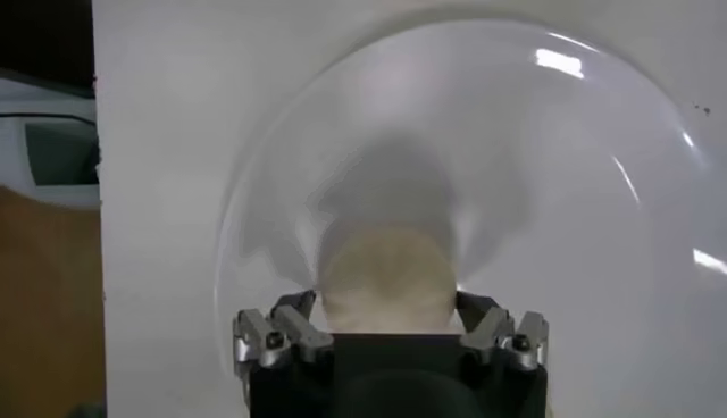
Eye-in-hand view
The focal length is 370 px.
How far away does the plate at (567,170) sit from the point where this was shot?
Looking through the camera, the plate at (567,170) is about 23.8 centimeters away.
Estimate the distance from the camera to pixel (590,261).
The depth at pixel (590,261) is 24.1 centimeters.
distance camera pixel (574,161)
In this image, the depth of pixel (574,161) is roughly 23.8 centimeters.
